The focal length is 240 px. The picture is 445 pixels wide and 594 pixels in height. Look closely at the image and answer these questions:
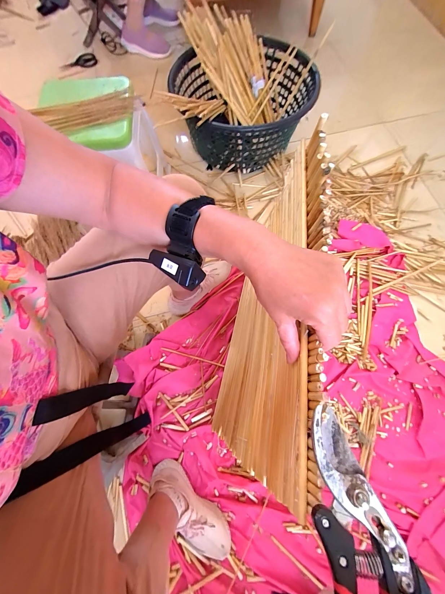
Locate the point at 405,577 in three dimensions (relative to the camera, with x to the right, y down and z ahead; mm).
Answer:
(123, 188, 158)

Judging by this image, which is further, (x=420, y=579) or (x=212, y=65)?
(x=212, y=65)

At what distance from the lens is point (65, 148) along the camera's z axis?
0.228m

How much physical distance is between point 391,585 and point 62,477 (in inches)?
15.08

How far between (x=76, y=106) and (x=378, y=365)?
3.513 feet

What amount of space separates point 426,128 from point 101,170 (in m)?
1.390

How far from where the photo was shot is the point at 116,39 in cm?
115.3

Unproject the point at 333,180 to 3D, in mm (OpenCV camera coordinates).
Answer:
(434, -455, 917)

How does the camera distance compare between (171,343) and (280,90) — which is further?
(280,90)

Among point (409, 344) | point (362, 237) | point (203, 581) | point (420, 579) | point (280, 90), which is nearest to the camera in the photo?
point (420, 579)

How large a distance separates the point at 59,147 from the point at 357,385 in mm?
811

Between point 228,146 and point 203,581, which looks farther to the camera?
point 228,146

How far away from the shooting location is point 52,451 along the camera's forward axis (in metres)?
0.330

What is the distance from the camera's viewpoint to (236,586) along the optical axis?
538 millimetres

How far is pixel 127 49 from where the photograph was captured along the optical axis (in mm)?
1169

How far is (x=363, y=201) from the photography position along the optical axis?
877mm

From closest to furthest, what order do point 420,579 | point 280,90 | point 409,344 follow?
point 420,579
point 409,344
point 280,90

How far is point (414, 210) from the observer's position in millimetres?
882

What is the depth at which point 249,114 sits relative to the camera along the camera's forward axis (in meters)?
0.876

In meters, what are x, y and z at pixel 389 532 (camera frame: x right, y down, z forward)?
(0.118, 0.166, 0.166)

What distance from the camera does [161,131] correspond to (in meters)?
0.904

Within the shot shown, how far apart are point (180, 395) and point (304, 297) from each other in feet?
1.871

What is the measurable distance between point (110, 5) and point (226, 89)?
96.2 cm
